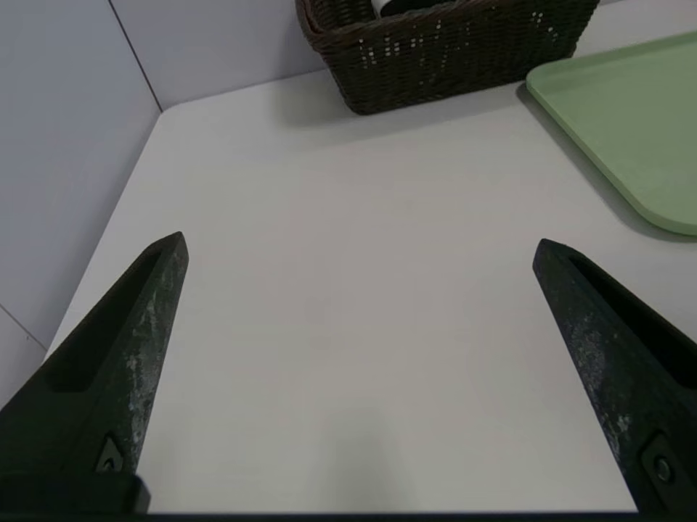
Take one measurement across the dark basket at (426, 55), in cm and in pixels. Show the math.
True size ≈ 24.8 cm
Edges: (322, 57), (568, 57)
Size in pixels = 568 − 322 = 246 px
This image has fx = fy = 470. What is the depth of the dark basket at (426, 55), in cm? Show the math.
Distance = focal length × true size / size in pixels = 470 × 24.8 / 246 = 47.4 cm
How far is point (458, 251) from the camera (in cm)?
32.3
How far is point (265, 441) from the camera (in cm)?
25.2
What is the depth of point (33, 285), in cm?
36.4
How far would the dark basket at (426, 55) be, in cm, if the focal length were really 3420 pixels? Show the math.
Distance = focal length × true size / size in pixels = 3420 × 24.8 / 246 = 344.8 cm
